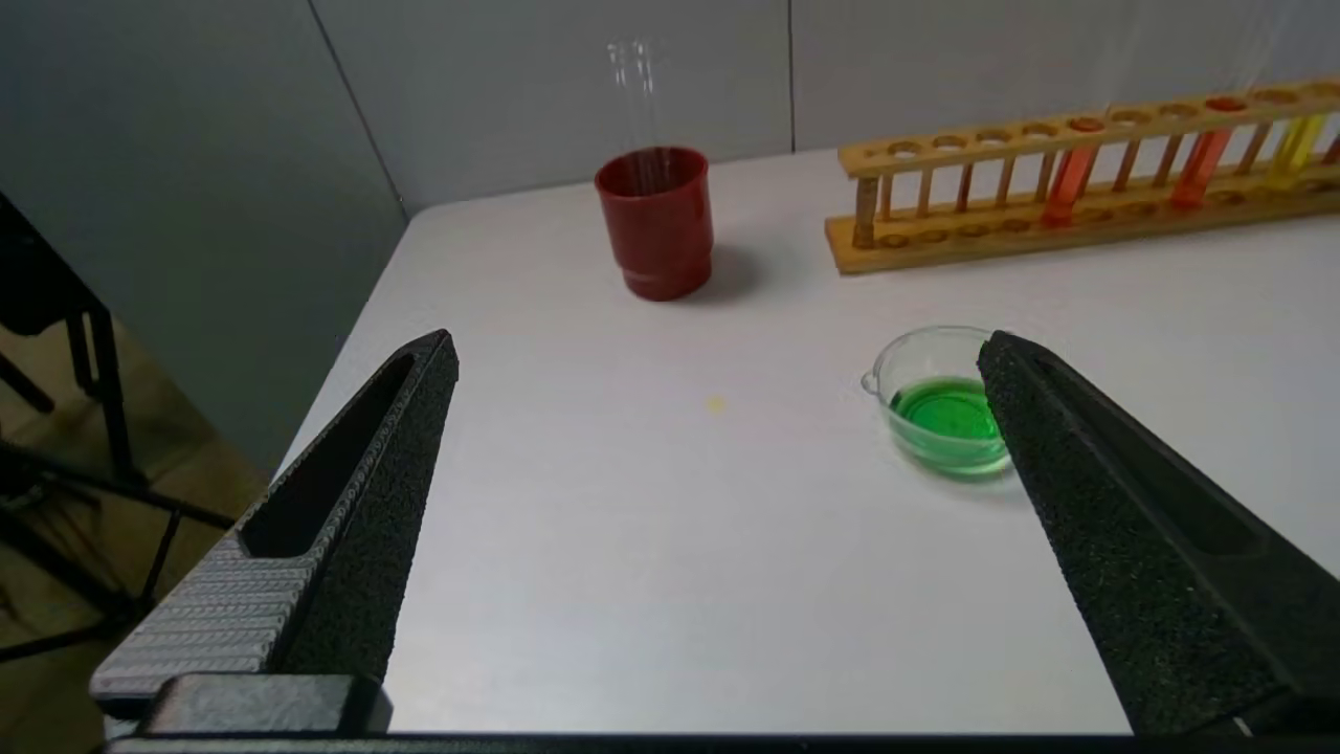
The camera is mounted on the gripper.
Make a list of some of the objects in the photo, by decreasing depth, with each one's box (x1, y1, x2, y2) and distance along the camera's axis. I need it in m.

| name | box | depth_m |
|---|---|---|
| clear glass tube | [607, 37, 671, 195] | 0.611 |
| wooden test tube rack | [825, 81, 1340, 273] | 0.547 |
| clear glass tube | [1171, 2, 1295, 208] | 0.477 |
| yellow test tube | [1267, 114, 1326, 190] | 0.465 |
| red test tube | [1042, 117, 1104, 227] | 0.462 |
| red plastic cup | [595, 147, 714, 301] | 0.451 |
| red test tube | [1171, 96, 1247, 208] | 0.449 |
| glass bowl | [861, 326, 1011, 476] | 0.399 |

